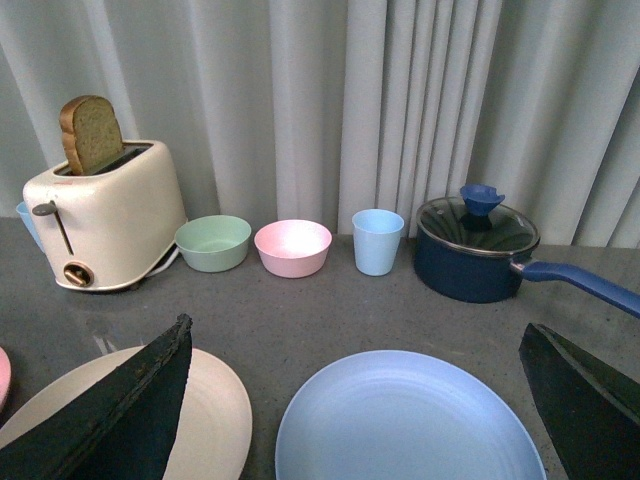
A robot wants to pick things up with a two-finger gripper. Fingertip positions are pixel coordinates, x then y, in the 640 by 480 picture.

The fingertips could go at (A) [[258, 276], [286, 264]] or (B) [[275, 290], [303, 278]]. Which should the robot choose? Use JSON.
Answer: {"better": "A", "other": "finger_hits_object"}

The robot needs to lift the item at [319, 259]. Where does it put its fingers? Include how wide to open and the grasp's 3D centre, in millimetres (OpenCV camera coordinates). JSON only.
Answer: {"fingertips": [[304, 253], [337, 252]], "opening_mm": 51, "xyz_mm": [1, 12, 633]}

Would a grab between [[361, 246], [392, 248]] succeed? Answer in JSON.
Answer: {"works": false, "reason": "too_narrow"}

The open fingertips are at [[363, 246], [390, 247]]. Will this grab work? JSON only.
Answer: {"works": false, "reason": "too_narrow"}

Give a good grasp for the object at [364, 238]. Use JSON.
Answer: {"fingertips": [[348, 245], [405, 249]]}

